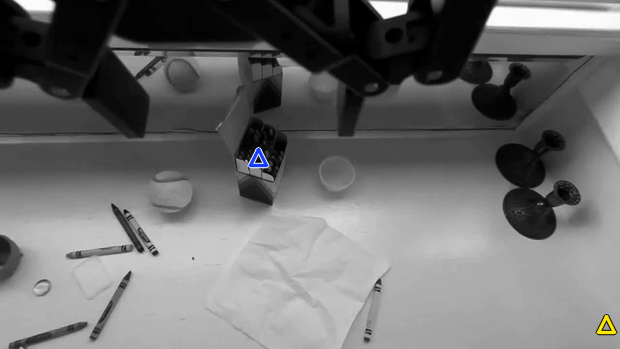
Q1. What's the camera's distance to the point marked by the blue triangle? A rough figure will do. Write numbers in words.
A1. fifty centimetres

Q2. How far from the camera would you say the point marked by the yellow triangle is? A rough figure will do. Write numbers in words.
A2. fifty-five centimetres

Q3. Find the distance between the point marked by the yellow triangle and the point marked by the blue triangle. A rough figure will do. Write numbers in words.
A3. fifty-nine centimetres

